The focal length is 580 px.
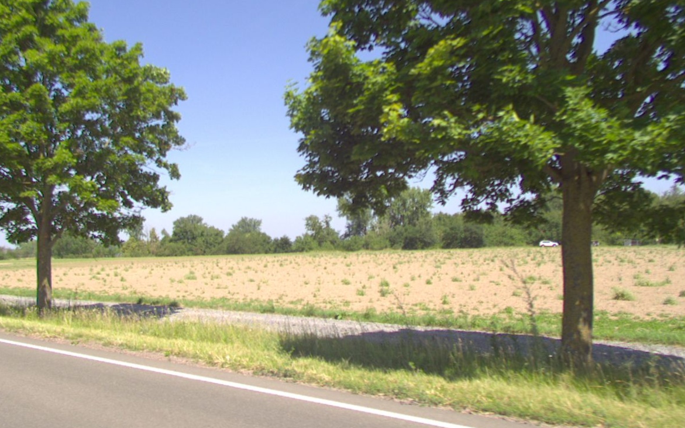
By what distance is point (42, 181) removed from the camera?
56.2 feet

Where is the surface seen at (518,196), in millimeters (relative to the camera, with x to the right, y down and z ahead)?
(2558, -235, 9116)

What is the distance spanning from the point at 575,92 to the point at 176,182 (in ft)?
50.4

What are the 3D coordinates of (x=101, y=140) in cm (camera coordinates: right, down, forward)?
(-845, -253, 1970)

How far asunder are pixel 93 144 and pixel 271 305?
9.59 meters

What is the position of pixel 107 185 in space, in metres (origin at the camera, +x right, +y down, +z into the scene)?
(-6.71, -0.80, 16.05)

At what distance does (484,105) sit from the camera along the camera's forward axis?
6.08 m

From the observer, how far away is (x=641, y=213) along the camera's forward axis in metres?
8.59

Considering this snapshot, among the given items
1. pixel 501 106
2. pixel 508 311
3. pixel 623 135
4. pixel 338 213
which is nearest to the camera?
pixel 623 135

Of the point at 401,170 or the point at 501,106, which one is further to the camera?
the point at 401,170

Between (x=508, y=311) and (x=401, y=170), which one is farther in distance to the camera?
(x=508, y=311)

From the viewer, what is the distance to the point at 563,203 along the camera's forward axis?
28.3 ft

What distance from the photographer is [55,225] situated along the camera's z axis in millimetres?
17753

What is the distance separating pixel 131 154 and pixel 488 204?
11.4 metres

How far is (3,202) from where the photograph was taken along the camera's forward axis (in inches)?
618

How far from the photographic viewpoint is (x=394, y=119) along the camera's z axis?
626 cm

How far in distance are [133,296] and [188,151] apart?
14.2 m

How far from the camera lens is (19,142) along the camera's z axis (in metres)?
14.1

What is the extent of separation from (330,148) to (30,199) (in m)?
12.2

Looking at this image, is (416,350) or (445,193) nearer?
(445,193)

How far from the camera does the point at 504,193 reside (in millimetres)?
10776

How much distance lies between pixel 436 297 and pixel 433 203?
19421 mm

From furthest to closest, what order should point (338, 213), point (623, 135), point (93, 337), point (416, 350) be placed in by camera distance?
1. point (416, 350)
2. point (93, 337)
3. point (338, 213)
4. point (623, 135)
